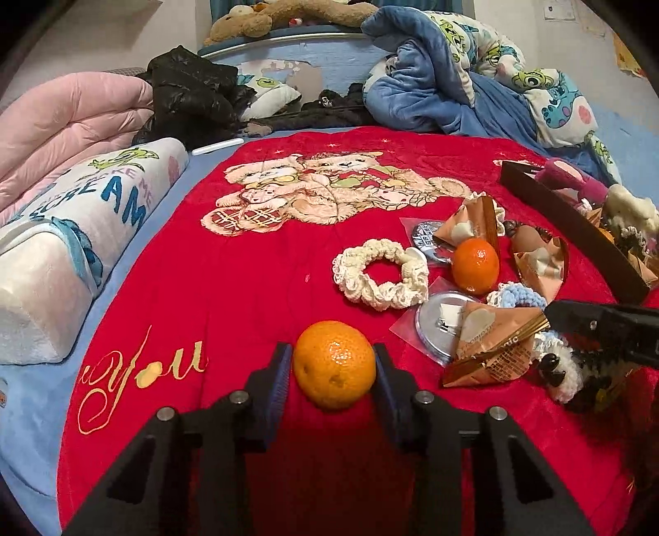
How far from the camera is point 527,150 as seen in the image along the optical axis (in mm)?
544

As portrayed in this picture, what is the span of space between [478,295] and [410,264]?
5.2 centimetres

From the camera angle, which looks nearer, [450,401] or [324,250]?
[450,401]

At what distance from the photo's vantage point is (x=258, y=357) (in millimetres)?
124

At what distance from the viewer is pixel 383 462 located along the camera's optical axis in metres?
0.08

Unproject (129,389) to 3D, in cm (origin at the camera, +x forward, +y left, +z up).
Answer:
(9.8, 11.1, -5.9)

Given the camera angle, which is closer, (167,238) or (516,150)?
(167,238)

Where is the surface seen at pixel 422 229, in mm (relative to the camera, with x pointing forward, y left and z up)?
(200, -79, 46)

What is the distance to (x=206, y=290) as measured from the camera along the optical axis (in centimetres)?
16.2

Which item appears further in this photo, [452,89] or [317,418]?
[452,89]

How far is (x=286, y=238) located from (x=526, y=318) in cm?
17.9

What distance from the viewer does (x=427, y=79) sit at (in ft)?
1.96

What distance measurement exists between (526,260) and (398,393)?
15.7 cm

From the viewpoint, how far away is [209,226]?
0.23 m

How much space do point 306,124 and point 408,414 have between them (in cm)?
95.1

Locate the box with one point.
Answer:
[577,230]

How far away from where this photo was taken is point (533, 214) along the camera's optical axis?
255 mm

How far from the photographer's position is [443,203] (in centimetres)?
26.0
